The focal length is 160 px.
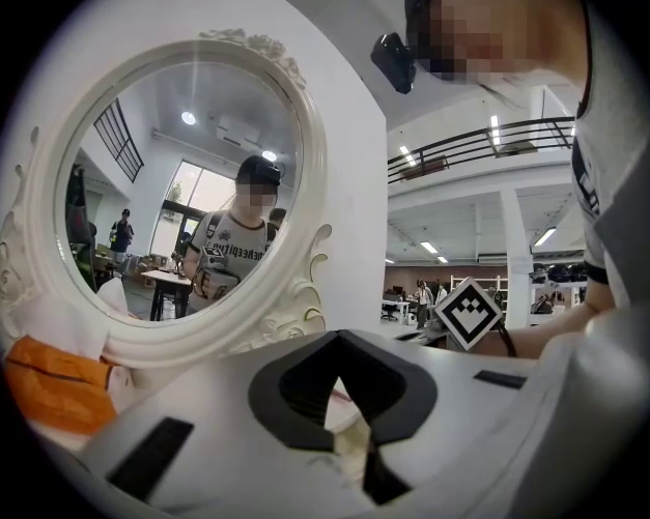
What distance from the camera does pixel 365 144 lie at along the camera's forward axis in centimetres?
46.7

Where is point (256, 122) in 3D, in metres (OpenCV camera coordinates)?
(-0.139, -0.271, 0.236)

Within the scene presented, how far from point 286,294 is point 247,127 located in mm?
325

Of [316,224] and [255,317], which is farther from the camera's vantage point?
[316,224]

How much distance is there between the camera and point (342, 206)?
396mm

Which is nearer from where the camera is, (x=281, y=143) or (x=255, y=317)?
(x=255, y=317)

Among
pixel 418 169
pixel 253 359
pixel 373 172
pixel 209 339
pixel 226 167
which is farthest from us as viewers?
pixel 418 169

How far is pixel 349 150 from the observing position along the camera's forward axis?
40.7 cm

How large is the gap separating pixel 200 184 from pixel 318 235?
0.731 ft

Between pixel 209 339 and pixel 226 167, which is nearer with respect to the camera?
pixel 209 339

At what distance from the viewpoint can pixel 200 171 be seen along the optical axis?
0.194m

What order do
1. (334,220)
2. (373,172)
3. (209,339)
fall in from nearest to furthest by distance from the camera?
(209,339)
(334,220)
(373,172)

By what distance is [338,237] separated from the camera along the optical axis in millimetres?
391

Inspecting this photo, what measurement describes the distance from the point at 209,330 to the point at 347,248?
34.9 cm

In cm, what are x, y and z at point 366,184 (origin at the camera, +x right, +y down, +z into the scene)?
(13.5, -24.6, 47.2)

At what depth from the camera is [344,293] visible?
41.8 centimetres

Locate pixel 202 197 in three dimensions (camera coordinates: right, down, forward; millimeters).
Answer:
(-193, -96, 201)

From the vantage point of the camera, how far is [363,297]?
1.564ft

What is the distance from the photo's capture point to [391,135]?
6.414ft

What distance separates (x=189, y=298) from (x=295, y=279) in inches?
6.74

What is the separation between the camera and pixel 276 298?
24.5 cm

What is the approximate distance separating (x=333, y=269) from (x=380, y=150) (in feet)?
1.823

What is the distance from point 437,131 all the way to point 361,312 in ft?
9.402
